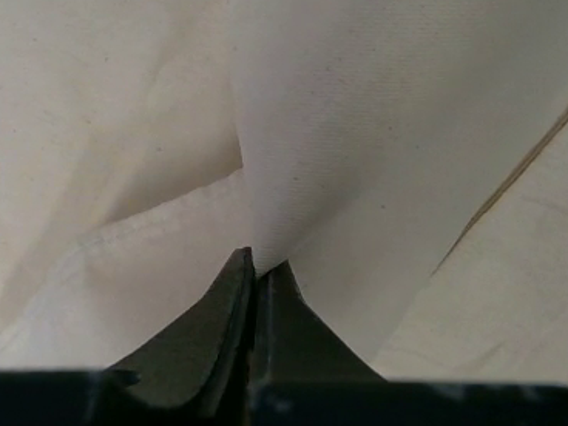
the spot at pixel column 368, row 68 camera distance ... 17.5 cm
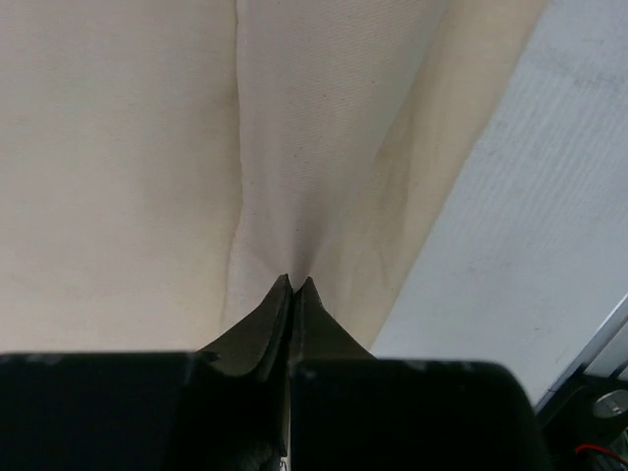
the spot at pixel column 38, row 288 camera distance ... 20.6 cm
